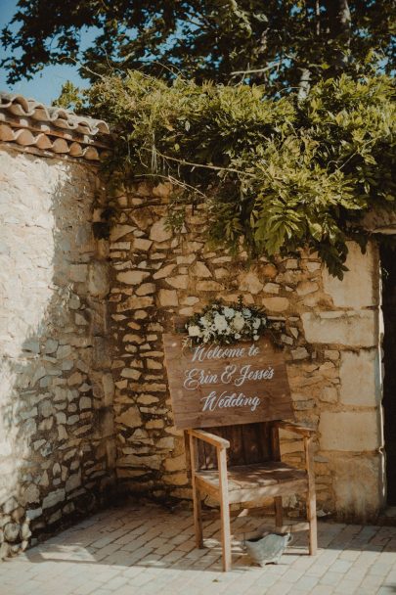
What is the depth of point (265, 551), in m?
3.920
